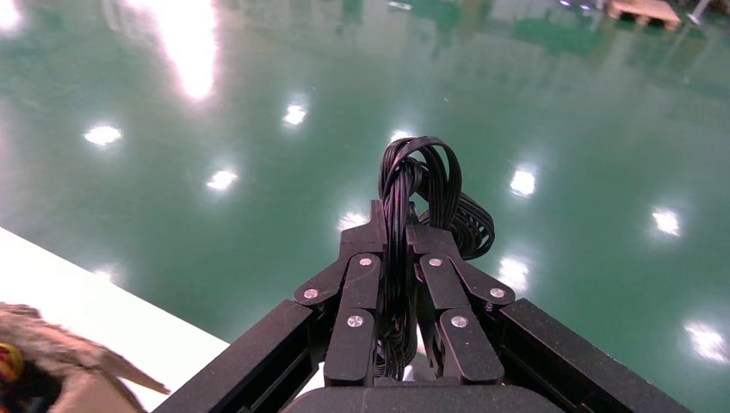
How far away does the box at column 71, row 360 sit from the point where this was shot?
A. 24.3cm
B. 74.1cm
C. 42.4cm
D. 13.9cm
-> A.
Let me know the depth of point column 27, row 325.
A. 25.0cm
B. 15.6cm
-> A.
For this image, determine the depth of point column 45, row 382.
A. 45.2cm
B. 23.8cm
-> B.
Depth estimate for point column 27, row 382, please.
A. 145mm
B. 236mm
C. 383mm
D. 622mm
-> B.
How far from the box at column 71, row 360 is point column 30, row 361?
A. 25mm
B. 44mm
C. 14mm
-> A.
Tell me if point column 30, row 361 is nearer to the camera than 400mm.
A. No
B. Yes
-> B.
